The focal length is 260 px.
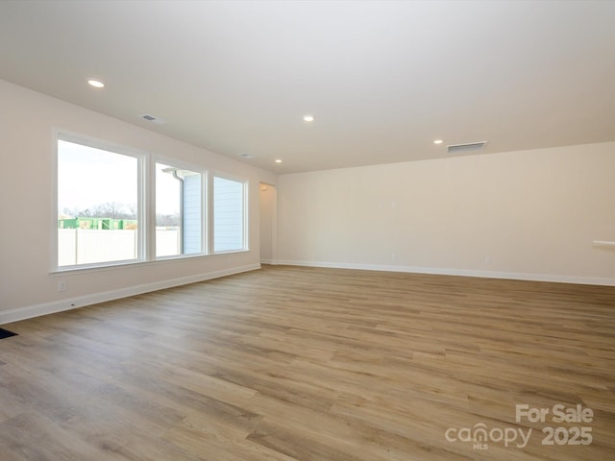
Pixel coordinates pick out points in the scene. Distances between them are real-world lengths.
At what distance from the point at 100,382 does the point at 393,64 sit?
3.52 metres

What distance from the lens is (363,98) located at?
324 cm

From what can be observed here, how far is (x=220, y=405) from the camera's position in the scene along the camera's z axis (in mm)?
1507

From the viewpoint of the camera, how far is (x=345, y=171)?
280 inches

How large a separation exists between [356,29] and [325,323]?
2736 millimetres

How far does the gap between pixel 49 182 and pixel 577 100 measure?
6.60 m

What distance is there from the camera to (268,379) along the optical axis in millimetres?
1777

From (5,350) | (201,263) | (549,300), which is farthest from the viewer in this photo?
(201,263)

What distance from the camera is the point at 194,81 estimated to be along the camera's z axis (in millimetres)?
2859

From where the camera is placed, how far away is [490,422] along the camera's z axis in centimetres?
139

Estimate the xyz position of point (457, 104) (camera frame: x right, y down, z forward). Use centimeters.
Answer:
(194, -163, 340)

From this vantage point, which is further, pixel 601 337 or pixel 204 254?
pixel 204 254

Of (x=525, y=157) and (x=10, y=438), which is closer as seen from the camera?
(x=10, y=438)

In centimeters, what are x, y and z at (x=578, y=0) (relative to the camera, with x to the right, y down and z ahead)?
(188, -159, 182)

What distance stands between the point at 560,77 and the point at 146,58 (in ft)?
13.7

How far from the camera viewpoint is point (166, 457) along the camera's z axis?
1.16 meters

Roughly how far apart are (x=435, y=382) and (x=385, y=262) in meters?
5.06

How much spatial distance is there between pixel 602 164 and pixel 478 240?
2.48 m

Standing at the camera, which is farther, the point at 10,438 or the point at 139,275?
the point at 139,275

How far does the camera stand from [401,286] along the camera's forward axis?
4.75 m

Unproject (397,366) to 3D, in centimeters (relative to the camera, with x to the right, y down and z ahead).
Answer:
(67, 101, 196)

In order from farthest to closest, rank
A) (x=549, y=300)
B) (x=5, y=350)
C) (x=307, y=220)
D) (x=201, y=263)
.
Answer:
(x=307, y=220) > (x=201, y=263) > (x=549, y=300) > (x=5, y=350)

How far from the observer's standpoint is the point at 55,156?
129 inches
